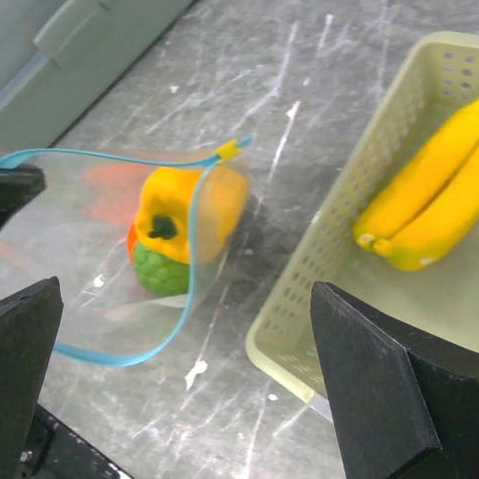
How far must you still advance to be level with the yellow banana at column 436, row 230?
To be level with the yellow banana at column 436, row 230, the gripper must still advance 141 mm.
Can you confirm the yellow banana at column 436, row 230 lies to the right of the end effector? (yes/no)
Yes.
